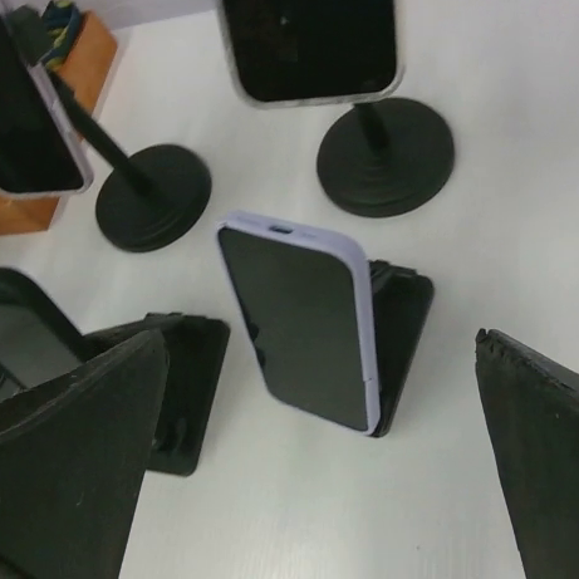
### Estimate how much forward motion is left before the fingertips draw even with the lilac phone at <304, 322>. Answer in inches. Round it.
3 in

